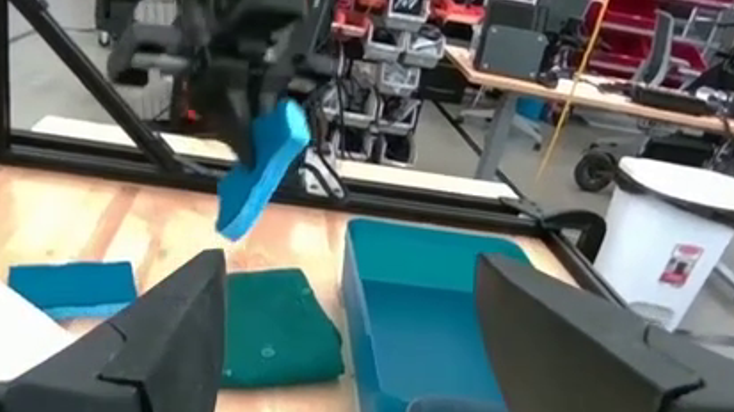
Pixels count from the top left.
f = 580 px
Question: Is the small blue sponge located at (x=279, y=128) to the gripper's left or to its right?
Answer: Left, I think.

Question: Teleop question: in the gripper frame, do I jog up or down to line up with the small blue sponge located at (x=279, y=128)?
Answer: It's down.

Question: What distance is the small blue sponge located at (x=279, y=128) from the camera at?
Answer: Estimated at 40.1cm.

